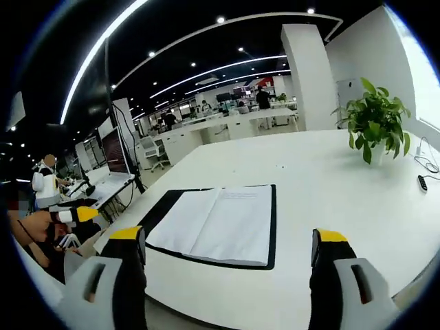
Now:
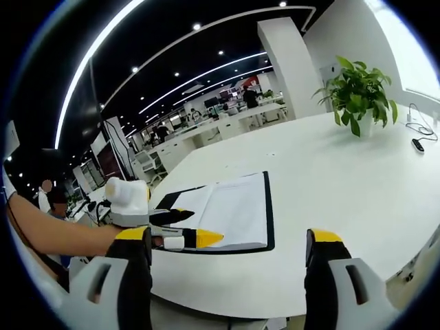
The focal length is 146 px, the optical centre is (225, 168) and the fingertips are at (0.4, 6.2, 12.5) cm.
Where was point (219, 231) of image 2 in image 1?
[222, 243]
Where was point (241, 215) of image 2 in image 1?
[245, 229]
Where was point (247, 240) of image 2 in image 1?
[249, 257]
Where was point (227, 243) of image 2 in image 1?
[229, 256]
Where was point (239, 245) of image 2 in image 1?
[240, 260]
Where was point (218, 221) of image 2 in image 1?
[222, 231]
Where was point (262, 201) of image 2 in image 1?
[268, 218]
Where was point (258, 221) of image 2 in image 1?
[262, 239]
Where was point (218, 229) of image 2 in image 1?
[220, 241]
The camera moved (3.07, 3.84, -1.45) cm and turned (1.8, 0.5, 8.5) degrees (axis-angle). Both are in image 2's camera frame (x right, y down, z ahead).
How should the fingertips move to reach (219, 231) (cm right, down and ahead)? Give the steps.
Same point in image 1: (222, 243)
Lens distortion: too large to triangulate
Estimated depth ≈ 33.1 cm
Right of the camera ≈ -1.5 cm
Down from the camera ≈ 15.2 cm
From the fingertips = (right, down, depth) - fingertips = (-1.5, 15.2, 33.1) - (0.4, 6.2, 12.5) = (-1.9, 9.0, 20.6) cm
Between the fingers? no
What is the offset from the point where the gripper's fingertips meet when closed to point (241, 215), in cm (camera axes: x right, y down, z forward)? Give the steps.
Same point in image 1: (245, 229)
Lens distortion: too large to triangulate
Estimated depth ≈ 35.4 cm
Right of the camera ≈ 4.0 cm
Down from the camera ≈ 11.8 cm
From the fingertips = (right, down, depth) - fingertips = (4.0, 11.8, 35.4) - (0.4, 6.2, 12.5) = (3.6, 5.6, 22.9) cm
Between the fingers? no
